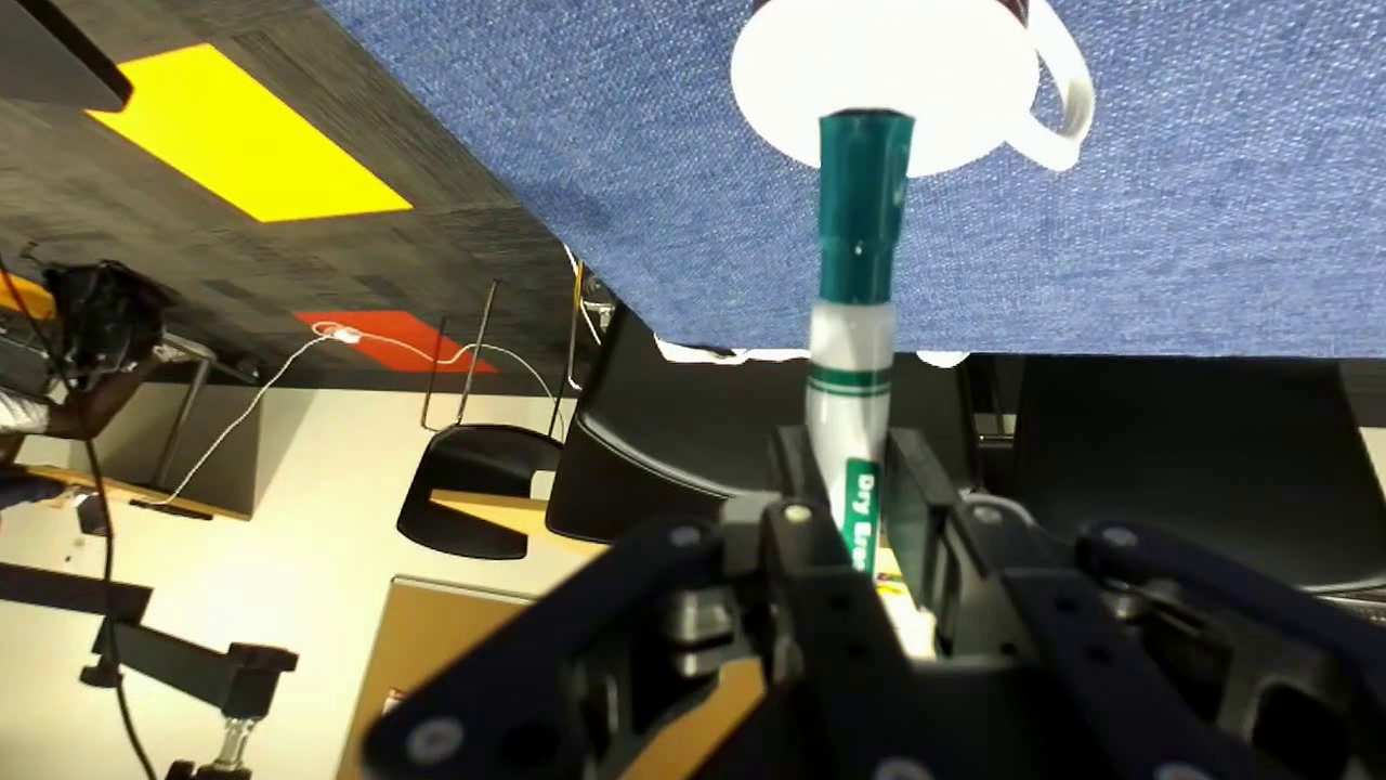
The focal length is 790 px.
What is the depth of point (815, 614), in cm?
9.5
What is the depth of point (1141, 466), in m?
1.012
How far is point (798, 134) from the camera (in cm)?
27.6
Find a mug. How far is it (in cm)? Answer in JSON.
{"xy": [922, 57], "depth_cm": 23.4}
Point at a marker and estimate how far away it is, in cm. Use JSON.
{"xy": [863, 137], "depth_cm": 14.6}
